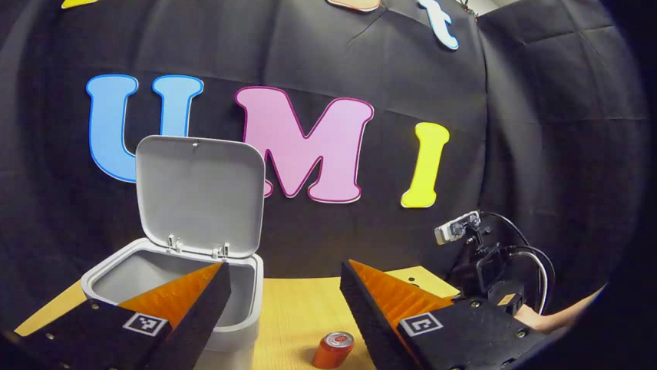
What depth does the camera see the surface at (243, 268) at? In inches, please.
13.2 in
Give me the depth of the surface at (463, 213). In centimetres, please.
85.3 cm
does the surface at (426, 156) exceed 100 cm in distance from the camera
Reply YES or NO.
NO
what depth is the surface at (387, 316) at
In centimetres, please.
9.0 cm
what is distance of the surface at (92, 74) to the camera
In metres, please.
0.344 m
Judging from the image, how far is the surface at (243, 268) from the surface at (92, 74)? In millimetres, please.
657 mm
